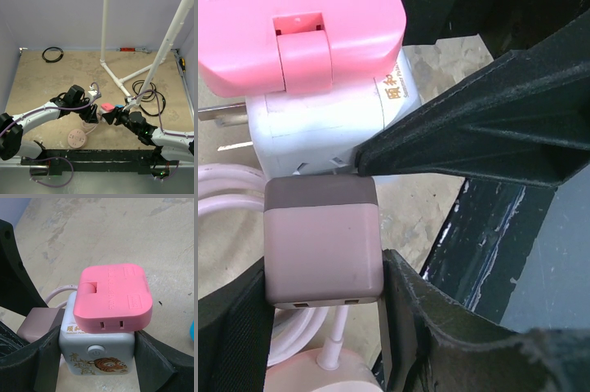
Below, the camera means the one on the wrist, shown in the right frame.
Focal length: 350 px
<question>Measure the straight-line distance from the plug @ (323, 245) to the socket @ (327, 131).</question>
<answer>0.037 meters</answer>
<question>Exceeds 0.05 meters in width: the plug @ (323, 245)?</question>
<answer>No</answer>
